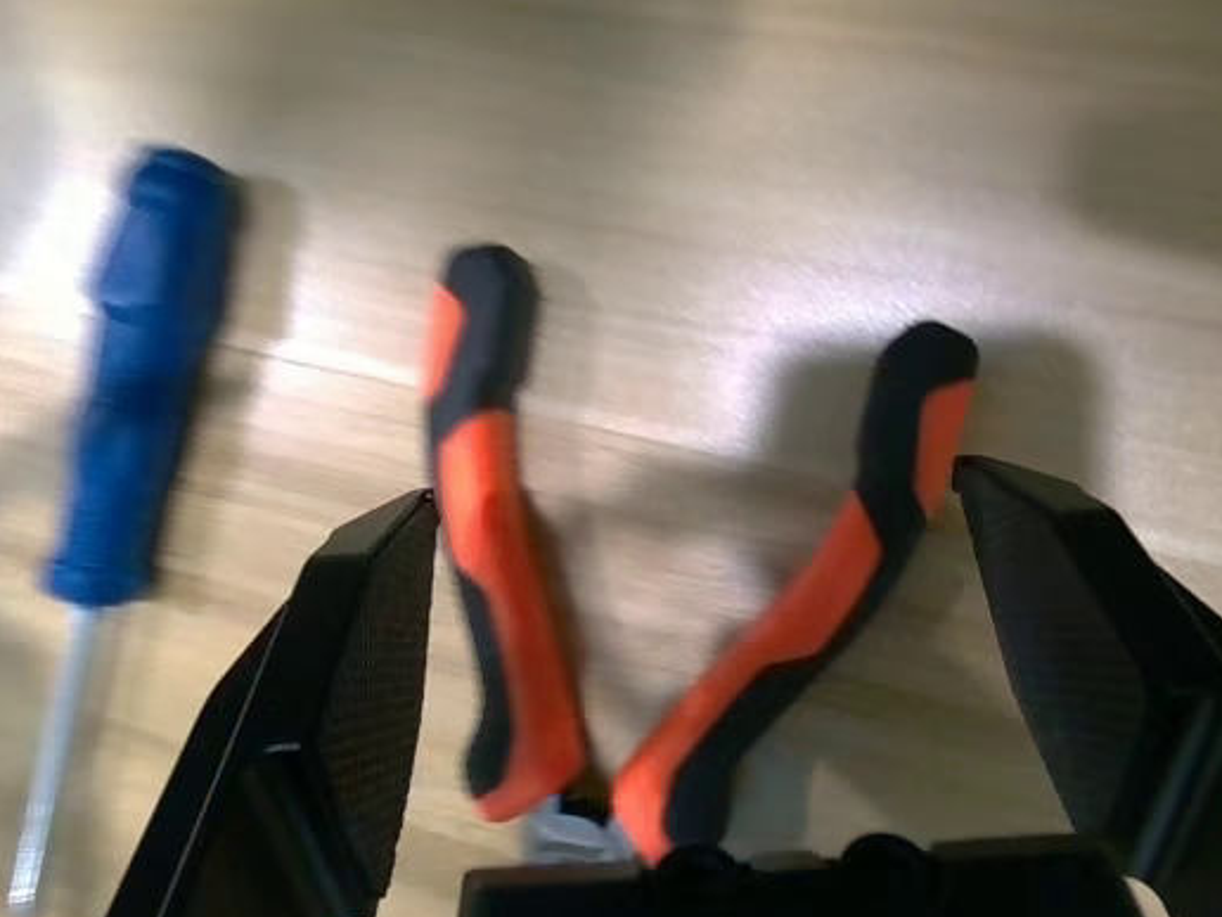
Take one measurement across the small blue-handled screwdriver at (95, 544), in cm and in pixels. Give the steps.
Real size ≈ 15.9 cm
Edge pixels: (7, 899), (193, 154)
Size in pixels = √((193 − 7)² + (899 − 154)²) = 768 px
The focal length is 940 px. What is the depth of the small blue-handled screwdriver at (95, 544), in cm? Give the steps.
Depth = focal length × real size / size in pixels = 940 × 15.9 / 768 = 19.5 cm
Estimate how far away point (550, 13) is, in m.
0.19
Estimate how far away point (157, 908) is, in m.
0.07
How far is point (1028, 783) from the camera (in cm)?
16.4
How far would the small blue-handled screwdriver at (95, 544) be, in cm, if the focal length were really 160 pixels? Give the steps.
Depth = focal length × real size / size in pixels = 160 × 15.9 / 768 = 3.3 cm
